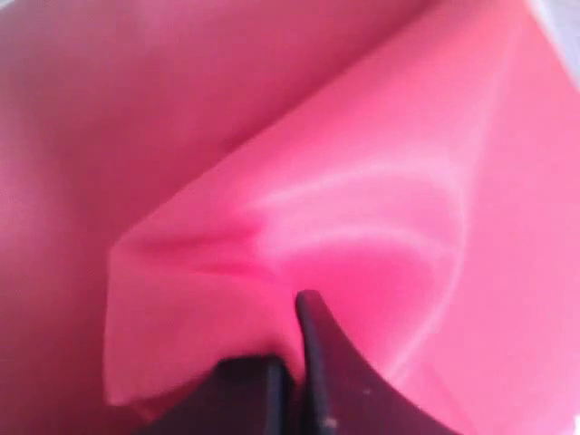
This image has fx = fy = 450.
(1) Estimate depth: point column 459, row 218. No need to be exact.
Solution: 20 cm
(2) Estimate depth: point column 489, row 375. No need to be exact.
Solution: 20 cm
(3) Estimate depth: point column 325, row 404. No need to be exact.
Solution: 7 cm
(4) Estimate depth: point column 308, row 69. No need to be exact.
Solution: 18 cm
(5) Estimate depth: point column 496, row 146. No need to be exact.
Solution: 21 cm
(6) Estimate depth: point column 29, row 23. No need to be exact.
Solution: 15 cm
